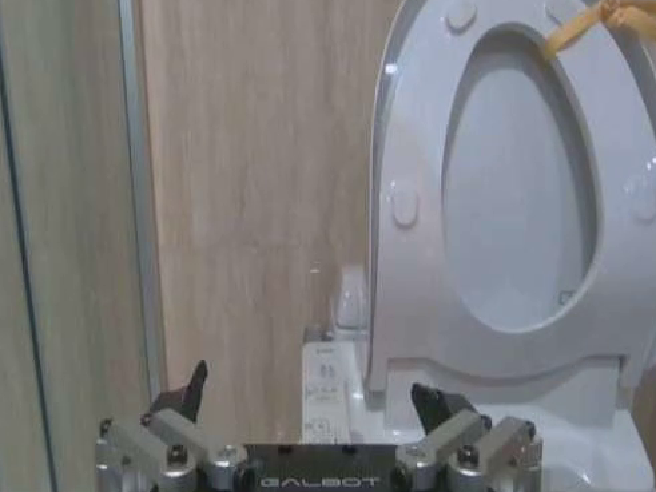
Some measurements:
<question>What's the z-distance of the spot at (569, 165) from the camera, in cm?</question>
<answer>61</answer>
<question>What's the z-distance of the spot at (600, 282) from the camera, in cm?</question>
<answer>59</answer>
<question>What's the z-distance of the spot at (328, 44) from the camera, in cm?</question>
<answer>88</answer>
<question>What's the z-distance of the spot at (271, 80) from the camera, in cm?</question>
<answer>88</answer>
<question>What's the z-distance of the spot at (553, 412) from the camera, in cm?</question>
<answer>63</answer>
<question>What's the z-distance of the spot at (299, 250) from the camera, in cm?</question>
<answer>93</answer>
